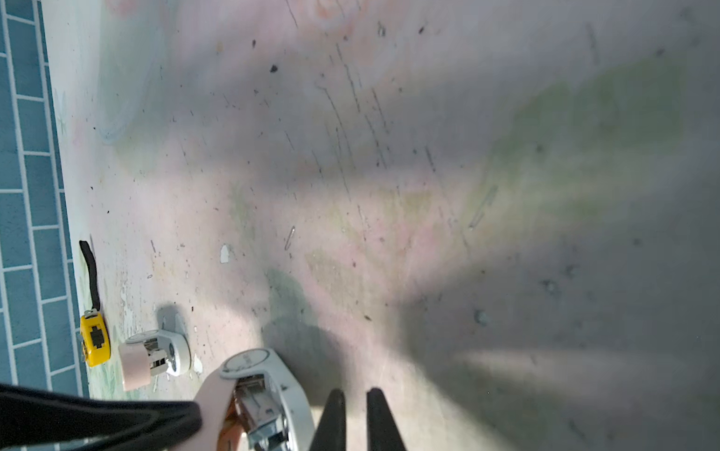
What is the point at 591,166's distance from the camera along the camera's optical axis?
0.07 metres

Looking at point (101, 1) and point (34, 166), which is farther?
point (34, 166)

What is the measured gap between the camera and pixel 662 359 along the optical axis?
0.07 meters

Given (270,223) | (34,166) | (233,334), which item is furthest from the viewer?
(34,166)

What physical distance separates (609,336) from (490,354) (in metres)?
0.03

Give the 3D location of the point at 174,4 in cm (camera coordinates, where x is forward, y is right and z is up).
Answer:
(19.7, -11.8, 13.1)

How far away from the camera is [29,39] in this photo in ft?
1.81

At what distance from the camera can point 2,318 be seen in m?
0.52

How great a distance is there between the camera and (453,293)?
95mm

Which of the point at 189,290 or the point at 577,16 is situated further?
the point at 189,290

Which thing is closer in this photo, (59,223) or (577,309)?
(577,309)

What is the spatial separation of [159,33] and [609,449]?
298mm

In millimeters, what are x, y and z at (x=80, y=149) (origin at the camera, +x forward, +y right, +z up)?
(421, -384, 98)

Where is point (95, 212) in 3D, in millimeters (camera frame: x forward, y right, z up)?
(395, -339, 16)

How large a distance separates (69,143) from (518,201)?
0.63m

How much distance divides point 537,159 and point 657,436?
0.06 meters

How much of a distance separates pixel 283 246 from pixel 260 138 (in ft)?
0.16

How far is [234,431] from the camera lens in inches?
4.24

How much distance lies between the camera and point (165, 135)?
0.22 metres

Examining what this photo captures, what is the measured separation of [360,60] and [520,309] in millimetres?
88

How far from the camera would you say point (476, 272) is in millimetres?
90

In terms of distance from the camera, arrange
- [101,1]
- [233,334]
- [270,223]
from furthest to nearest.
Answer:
1. [101,1]
2. [233,334]
3. [270,223]

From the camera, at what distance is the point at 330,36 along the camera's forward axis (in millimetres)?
117
